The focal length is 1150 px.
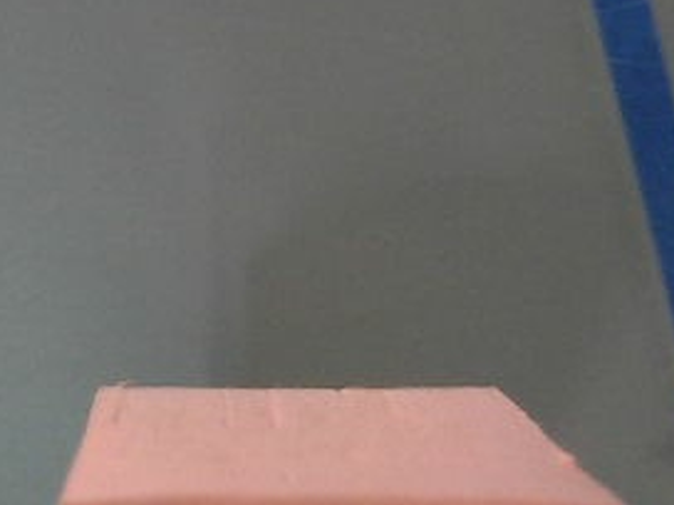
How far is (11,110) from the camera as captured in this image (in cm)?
22.4

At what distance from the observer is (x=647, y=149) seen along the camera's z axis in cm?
21.9

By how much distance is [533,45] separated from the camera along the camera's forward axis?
21.8 cm

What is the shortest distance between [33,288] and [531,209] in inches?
3.89

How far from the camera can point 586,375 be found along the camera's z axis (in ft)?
0.735

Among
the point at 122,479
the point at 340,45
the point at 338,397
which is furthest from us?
the point at 340,45

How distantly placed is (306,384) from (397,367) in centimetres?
1.8

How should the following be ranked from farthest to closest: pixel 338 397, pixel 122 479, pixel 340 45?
pixel 340 45 > pixel 338 397 > pixel 122 479

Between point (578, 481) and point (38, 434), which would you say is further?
point (38, 434)

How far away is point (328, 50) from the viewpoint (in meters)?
0.220

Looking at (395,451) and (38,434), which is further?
(38,434)

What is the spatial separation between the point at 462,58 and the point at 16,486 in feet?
0.404

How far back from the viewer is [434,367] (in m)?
0.225

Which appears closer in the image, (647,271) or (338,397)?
(338,397)

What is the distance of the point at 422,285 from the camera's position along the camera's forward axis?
0.224 m

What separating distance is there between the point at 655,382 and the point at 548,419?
0.82 inches

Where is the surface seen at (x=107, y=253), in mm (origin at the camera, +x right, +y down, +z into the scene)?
(-46, 0, 226)

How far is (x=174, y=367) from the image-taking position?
0.228m

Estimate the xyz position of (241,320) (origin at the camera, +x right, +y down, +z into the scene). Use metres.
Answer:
(-0.019, 0.013, 0.226)

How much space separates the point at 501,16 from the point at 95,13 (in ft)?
0.257

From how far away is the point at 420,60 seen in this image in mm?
219

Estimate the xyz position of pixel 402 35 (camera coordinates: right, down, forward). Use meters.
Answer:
(0.012, -0.041, 0.219)
